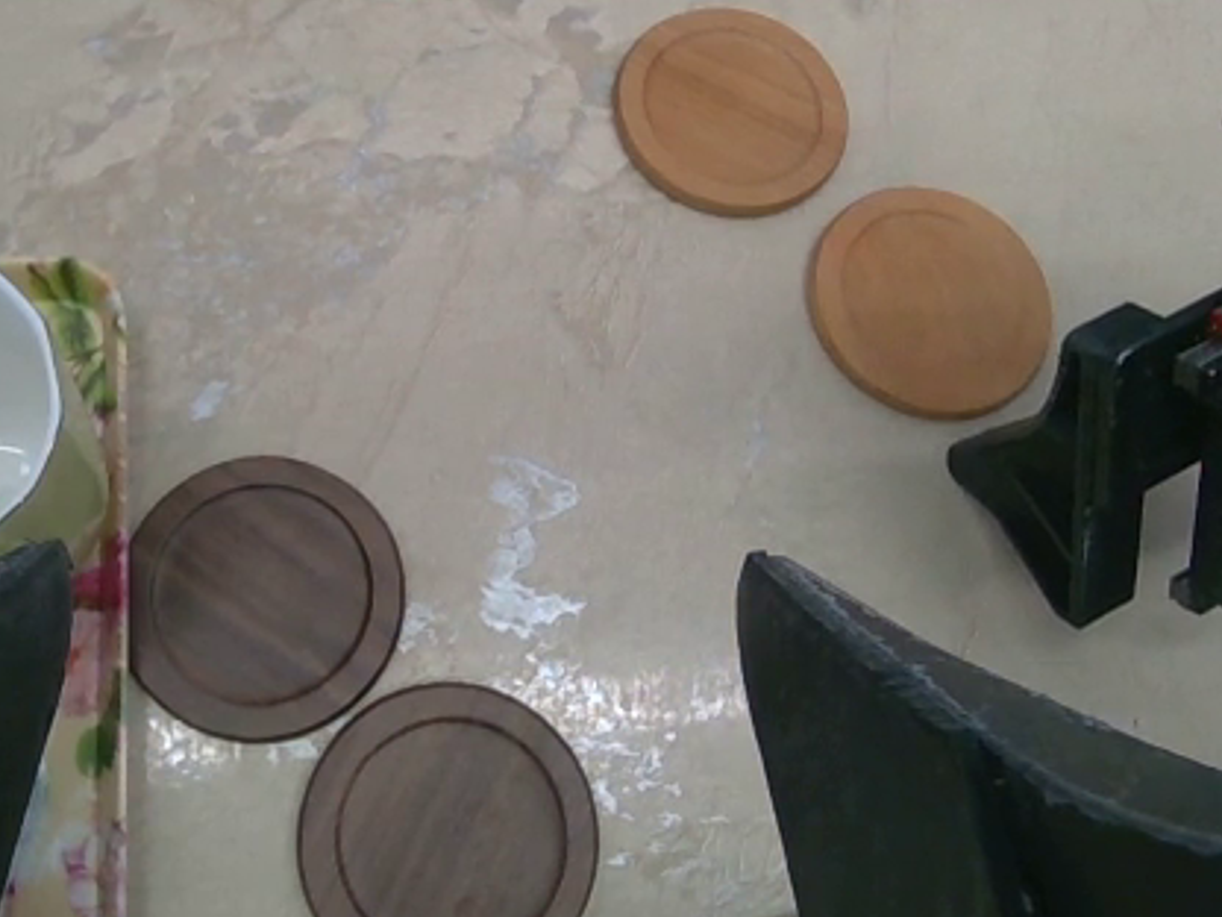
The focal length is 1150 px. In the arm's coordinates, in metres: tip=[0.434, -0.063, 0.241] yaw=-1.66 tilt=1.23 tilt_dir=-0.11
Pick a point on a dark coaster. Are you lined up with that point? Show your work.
Dark coaster: pixel (450, 818)
Going straight down, the gripper lands at: (392, 737)
Gap right in the image ≈ 0.018 m
Gap up in the image ≈ -0.023 m
Image right, in the arm's axes = (cos(yaw), sin(yaw)) = (cos(-1.66), sin(-1.66)) = (-0.089, -0.996)
Image up, in the arm's axes = (-sin(yaw), cos(yaw)) = (0.996, -0.089)
Move = gap right · image right + gap up · image up = 0.018 · (-0.089, -0.996) + (-0.023) · (0.996, -0.089) = (-0.025, -0.016) m
Target = tip + move = (0.434, -0.063) + (-0.025, -0.016) = (0.409, -0.079) m
Length of the move = √((-0.025)² + (-0.016)²) = 0.030 m
Lined up (within 0.02 m)? 0.030 ≥ 0.02, so no
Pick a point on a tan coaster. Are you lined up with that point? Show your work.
Tan coaster: pixel (729, 101)
Going straight down, the gripper lands at: (392, 737)
Gap right in the image ≈ 0.123 m
Gap up in the image ≈ 0.233 m
Image right, in the arm's axes = (cos(yaw), sin(yaw)) = (cos(-1.66), sin(-1.66)) = (-0.089, -0.996)
Image up, in the arm's axes = (-sin(yaw), cos(yaw)) = (0.996, -0.089)
Move = gap right · image right + gap up · image up = 0.123 · (-0.089, -0.996) + 0.233 · (0.996, -0.089) = (0.221, -0.143) m
Target = tip + move = (0.434, -0.063) + (0.221, -0.143) = (0.655, -0.206) m
Length of the move = √(0.221² + (-0.143)²) = 0.263 m
Lined up (within 0.02 m)? 0.263 ≥ 0.02, so no
